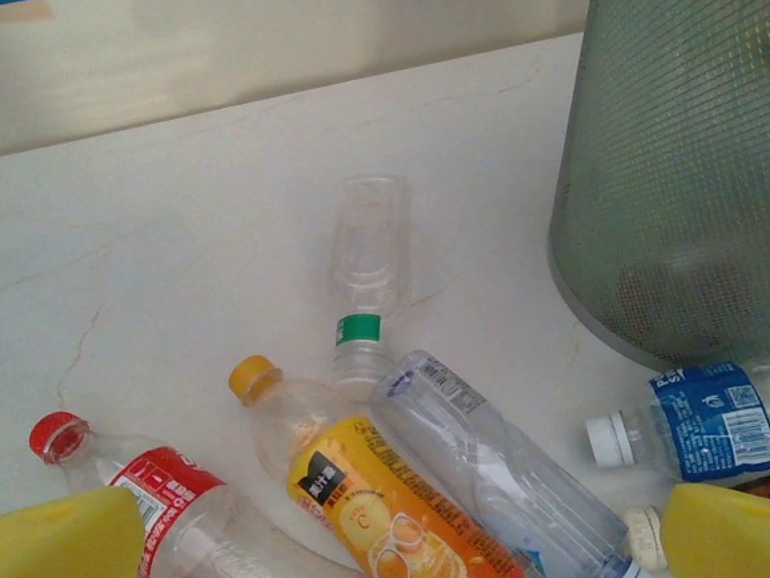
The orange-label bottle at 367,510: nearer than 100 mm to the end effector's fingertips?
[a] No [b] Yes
a
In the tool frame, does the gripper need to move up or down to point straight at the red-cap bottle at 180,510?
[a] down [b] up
a
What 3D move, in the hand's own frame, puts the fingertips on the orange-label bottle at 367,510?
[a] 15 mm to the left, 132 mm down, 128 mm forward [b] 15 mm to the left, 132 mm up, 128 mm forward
a
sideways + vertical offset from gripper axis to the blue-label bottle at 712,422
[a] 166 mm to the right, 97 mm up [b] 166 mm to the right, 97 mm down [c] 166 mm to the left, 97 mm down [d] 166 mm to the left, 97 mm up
b
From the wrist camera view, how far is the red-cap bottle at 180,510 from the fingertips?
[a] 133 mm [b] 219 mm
b
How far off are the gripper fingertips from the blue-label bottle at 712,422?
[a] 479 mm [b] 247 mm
b
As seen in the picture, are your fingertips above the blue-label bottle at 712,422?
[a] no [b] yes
a
